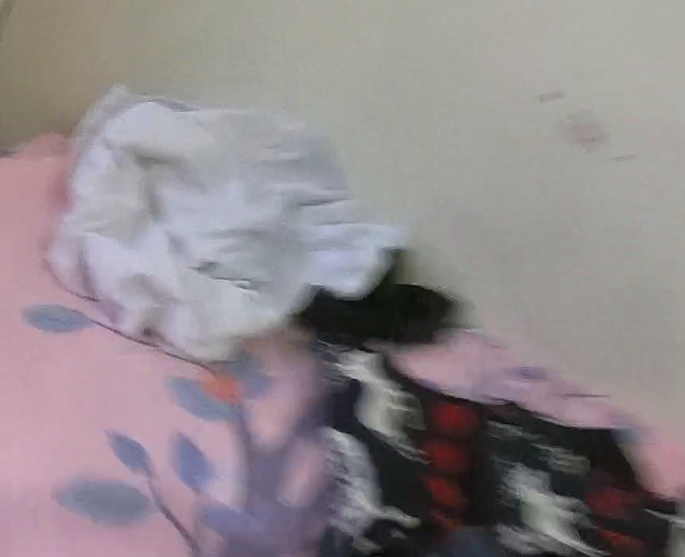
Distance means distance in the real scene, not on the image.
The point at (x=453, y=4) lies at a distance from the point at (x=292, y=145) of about 167 mm.
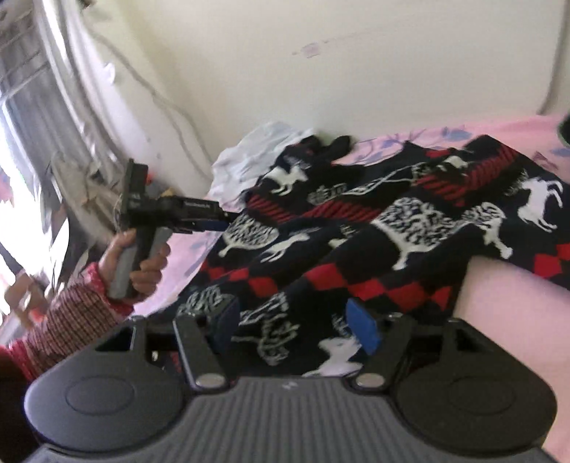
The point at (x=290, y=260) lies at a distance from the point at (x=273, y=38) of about 440 mm.
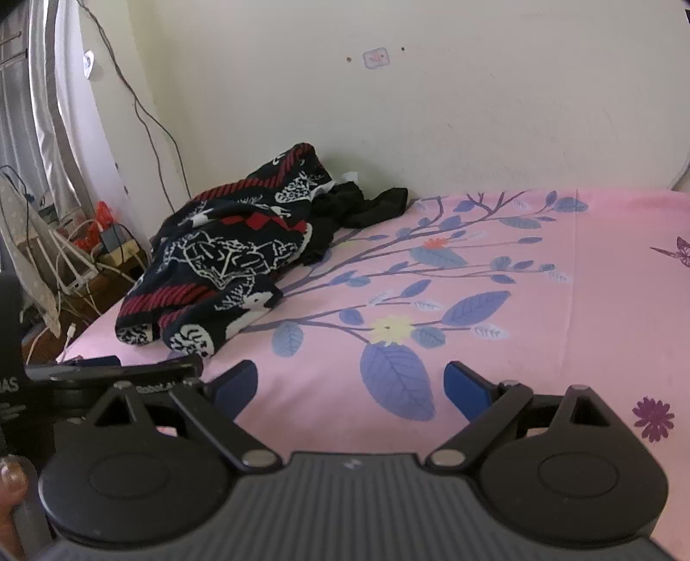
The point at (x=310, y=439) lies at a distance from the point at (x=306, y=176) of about 337 mm.
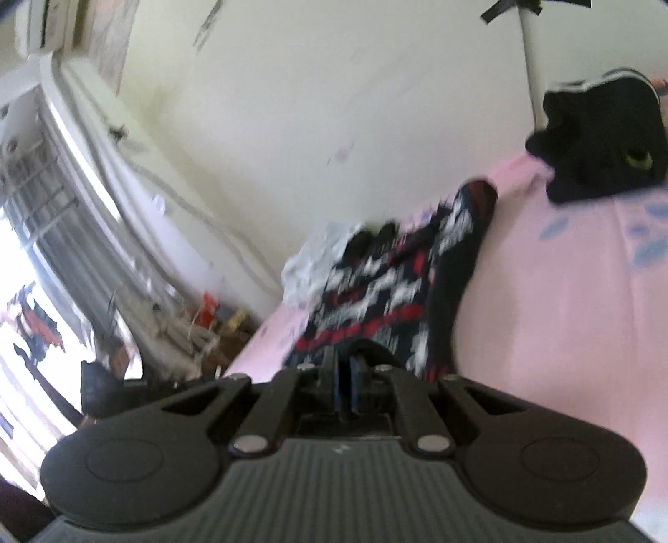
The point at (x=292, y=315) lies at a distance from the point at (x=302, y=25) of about 657 mm.
